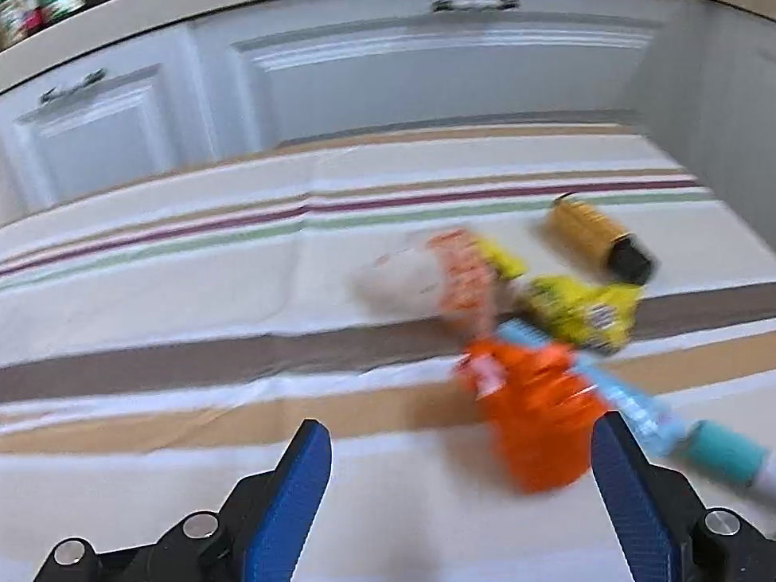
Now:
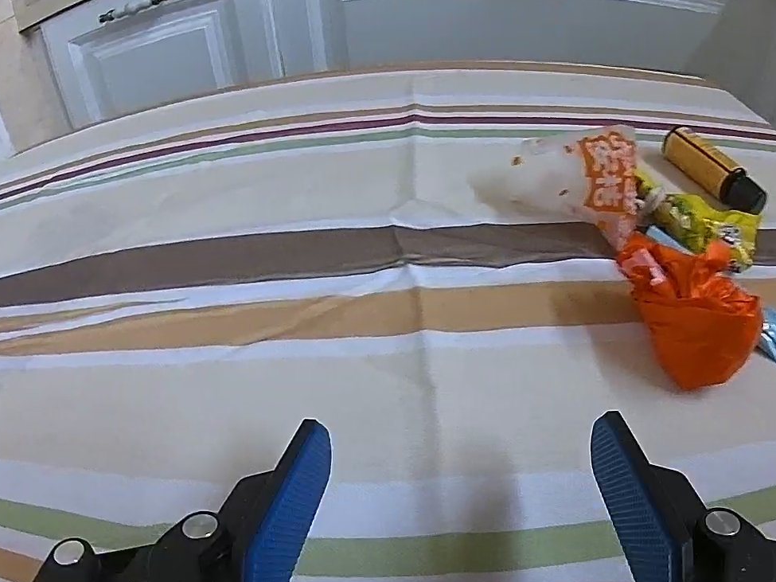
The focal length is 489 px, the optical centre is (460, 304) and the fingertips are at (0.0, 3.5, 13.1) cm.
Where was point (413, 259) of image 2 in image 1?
[285, 366]
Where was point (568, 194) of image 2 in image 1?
[428, 292]
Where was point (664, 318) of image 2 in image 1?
[508, 422]
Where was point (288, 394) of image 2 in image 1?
[182, 500]
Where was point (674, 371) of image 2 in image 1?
[518, 473]
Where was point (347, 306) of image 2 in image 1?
[225, 416]
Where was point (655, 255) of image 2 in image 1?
[498, 358]
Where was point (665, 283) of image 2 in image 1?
[503, 390]
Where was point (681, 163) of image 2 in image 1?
[569, 233]
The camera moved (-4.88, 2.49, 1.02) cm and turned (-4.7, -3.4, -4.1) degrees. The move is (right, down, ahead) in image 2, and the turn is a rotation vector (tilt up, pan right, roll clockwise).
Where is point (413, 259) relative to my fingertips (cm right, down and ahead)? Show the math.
Match in image 1: (285, 366)
Lens distortion: too large to triangulate
Estimated depth ≈ 20.6 cm
Right of the camera = (x - centre x) * depth / focal length = (413 - 460) * 20.6 / 489 = -2.0 cm
Down from the camera = (y - centre y) * depth / focal length = (259 - 304) * 20.6 / 489 = -1.9 cm
Offset = (right, down, depth) - fingertips = (-2.0, -1.9, 20.6) - (0.0, 3.5, 13.1) = (-2.0, -5.4, 7.5) cm
Would the fingertips close on that exact spot? no
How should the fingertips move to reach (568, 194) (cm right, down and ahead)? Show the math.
Match in image 1: (428, 292)
Lens distortion: small
With the camera's turn undone = (428, 292) rotated by (4.7, 3.4, 4.1) degrees = (459, 251)
Shift in x = 459 - 568 = -109 px
Pixels from centre = 459 - 460 = -1 px
Depth = (focal length * move right - pixels from centre * move ahead) / shift = (489 * (-4.88) - (-1) * 1.02) / (-109) = (-2386.32 - (-1.02)) / (-109) = -2385.3 / (-109) = 21.9 cm
Right of the camera ≈ 5.0 cm
Down from the camera ≈ -5.1 cm
Offset = (right, down, depth) - fingertips = (5.0, -5.1, 21.9) - (0.0, 3.5, 13.1) = (5.0, -8.6, 8.8) cm
Would the fingertips close on that exact spot? no
